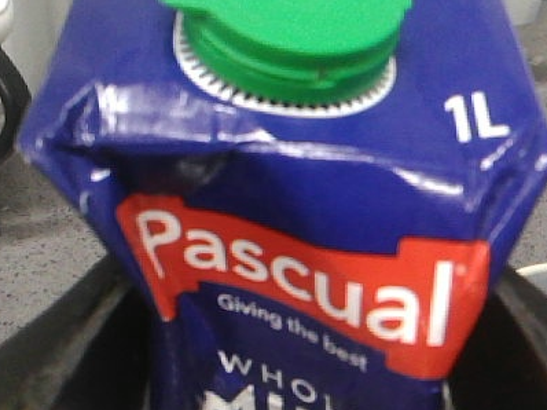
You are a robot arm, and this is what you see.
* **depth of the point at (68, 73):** 0.079 m.
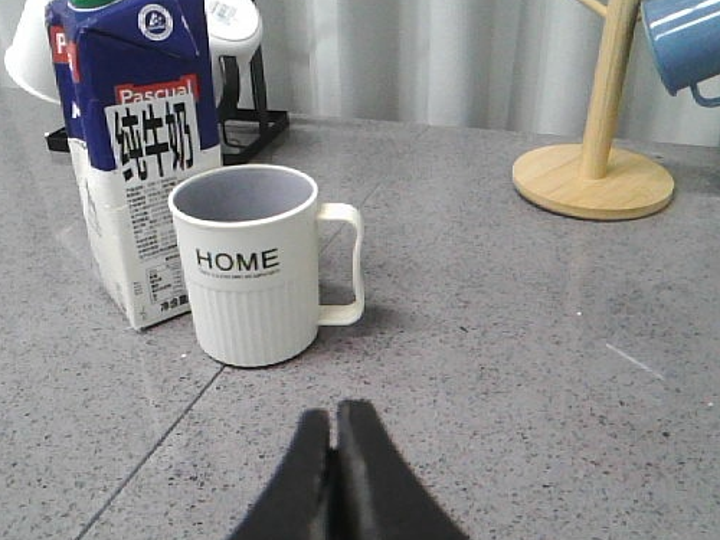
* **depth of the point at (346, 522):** 0.090 m.
